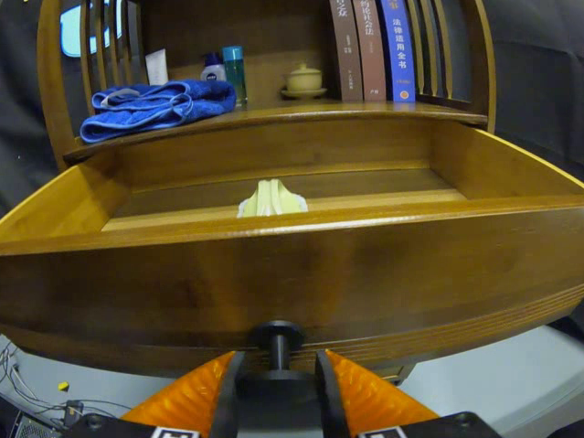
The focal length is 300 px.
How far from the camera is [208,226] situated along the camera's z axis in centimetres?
11.8

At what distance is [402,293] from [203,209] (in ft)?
0.929

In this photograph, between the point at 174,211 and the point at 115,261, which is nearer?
the point at 115,261

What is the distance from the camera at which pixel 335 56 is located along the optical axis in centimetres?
42.7

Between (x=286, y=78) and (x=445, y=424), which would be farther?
(x=286, y=78)

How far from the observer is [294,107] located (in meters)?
0.365

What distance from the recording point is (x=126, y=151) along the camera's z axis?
1.256 feet

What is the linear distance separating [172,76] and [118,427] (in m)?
0.680

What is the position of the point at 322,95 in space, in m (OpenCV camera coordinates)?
(0.058, -0.269, 0.521)

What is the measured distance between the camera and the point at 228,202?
36.8 cm

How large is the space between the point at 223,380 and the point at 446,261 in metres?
0.115

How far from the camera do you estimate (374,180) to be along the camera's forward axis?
0.390 meters

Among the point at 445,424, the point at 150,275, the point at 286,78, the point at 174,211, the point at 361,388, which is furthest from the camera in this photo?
the point at 286,78

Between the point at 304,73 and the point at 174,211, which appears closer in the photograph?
the point at 174,211

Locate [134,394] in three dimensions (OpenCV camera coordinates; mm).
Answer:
(-496, 625, 686)

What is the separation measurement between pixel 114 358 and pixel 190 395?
0.105m

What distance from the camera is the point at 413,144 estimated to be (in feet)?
1.297

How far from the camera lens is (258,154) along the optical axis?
0.400m

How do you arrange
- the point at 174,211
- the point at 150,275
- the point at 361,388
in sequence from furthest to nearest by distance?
the point at 174,211, the point at 150,275, the point at 361,388

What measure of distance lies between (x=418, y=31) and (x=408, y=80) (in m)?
0.107

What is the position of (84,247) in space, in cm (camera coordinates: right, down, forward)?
(-9.4, 1.3, 11.2)

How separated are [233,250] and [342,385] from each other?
7.7 cm

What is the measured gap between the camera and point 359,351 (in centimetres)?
14.9
